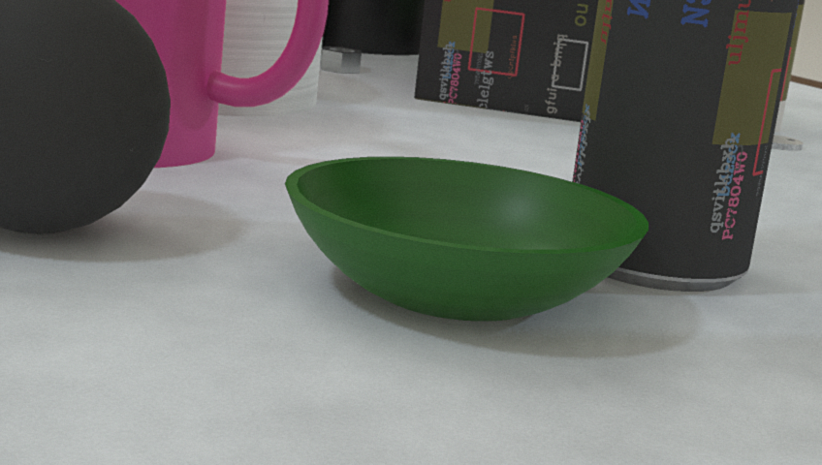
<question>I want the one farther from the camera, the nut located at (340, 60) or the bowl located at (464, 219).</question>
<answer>It would be the nut.</answer>
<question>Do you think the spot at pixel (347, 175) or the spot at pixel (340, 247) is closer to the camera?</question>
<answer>The nearer one is the spot at pixel (340, 247).</answer>
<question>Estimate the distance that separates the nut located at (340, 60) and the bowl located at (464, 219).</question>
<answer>approx 30.6 cm</answer>
